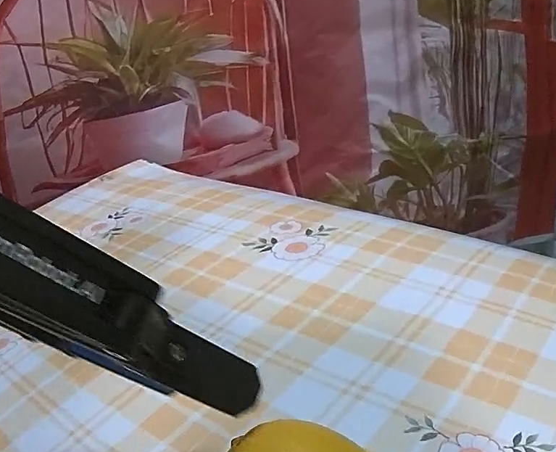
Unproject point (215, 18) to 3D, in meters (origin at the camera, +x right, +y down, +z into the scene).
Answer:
(-0.085, -0.280, 0.684)

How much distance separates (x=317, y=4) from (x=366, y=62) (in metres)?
0.114

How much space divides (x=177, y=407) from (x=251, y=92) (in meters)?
0.549

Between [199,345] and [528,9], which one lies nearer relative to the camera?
[199,345]

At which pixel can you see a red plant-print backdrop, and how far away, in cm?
[212, 19], 68.2 cm

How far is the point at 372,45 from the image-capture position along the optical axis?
752 mm

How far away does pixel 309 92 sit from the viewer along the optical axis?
0.762 m

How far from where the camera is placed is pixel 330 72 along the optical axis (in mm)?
755

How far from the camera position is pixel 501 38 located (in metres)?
0.780

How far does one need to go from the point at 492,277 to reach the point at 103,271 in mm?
284

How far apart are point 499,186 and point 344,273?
62.4 cm

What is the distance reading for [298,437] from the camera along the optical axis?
0.143 metres

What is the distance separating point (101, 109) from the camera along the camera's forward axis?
0.690 metres

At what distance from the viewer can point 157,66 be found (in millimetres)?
689

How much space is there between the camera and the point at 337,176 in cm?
82.5

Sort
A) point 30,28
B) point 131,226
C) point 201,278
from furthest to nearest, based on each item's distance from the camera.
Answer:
point 30,28 → point 131,226 → point 201,278

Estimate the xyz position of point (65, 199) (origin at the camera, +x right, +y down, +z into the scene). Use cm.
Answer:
(-25.0, -3.9, 60.8)

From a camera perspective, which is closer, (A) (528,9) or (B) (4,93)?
(B) (4,93)
